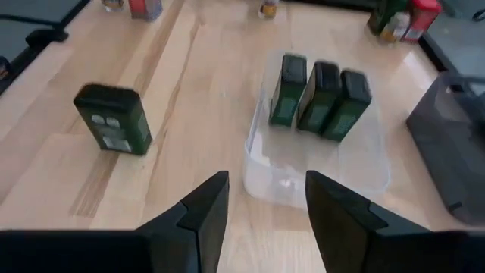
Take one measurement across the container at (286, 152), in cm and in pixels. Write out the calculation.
Physical size ≈ 19.6 cm
Edges: (252, 120), (386, 156)
Size in the image = √((386 - 252)² + (156 - 120)²) = 139 px
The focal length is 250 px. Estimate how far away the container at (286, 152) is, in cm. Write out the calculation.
Distance from the camera = focal length · physical size / size in the image = 250 · 19.6 / 139 = 35.3 cm
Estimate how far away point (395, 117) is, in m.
0.396
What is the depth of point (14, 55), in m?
0.377
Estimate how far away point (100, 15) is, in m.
0.477
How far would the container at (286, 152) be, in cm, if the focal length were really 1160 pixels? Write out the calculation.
Distance from the camera = focal length · physical size / size in the image = 1160 · 19.6 / 139 = 163.6 cm
